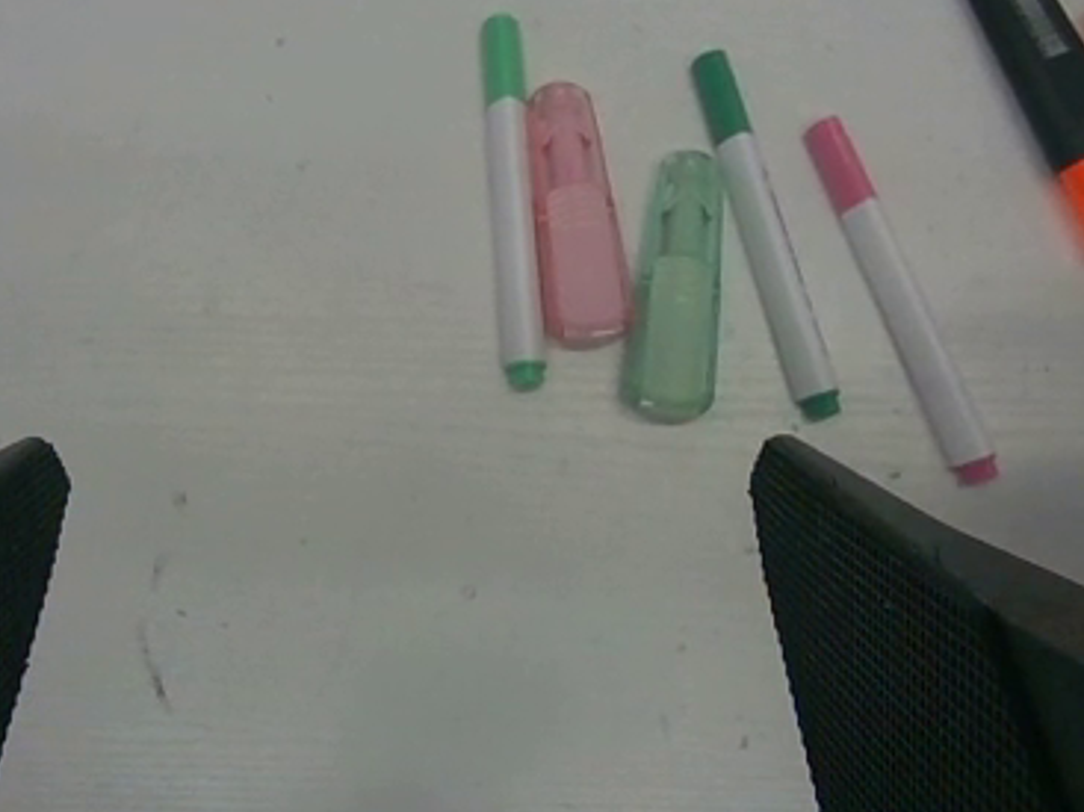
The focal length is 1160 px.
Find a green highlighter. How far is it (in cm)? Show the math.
Pixel: (680, 264)
Opposite edges: (665, 421), (688, 150)
Size in pixels = √((688 - 665)² + (421 - 150)²) = 272 px
True size ≈ 8.7 cm
Depth = focal length × true size / size in pixels = 1160 × 8.7 / 272 = 37.1 cm
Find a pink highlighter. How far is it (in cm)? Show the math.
Pixel: (574, 214)
Opposite edges: (563, 82), (592, 346)
Size in pixels = √((592 - 563)² + (346 - 82)²) = 266 px
True size ≈ 8.8 cm
Depth = focal length × true size / size in pixels = 1160 × 8.8 / 266 = 38.4 cm
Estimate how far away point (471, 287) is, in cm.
36.7
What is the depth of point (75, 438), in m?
0.359
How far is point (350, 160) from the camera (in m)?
0.377
